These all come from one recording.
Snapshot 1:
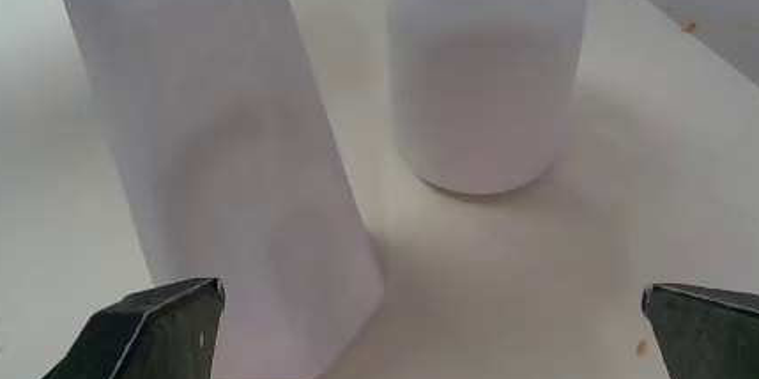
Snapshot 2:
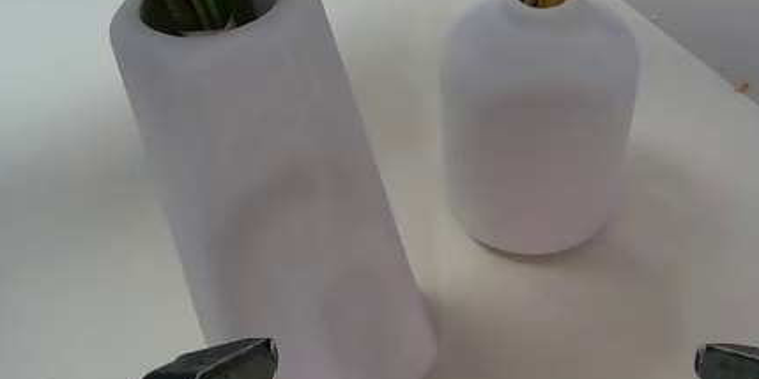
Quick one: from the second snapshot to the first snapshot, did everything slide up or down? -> Up
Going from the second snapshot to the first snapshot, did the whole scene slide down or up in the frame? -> Up
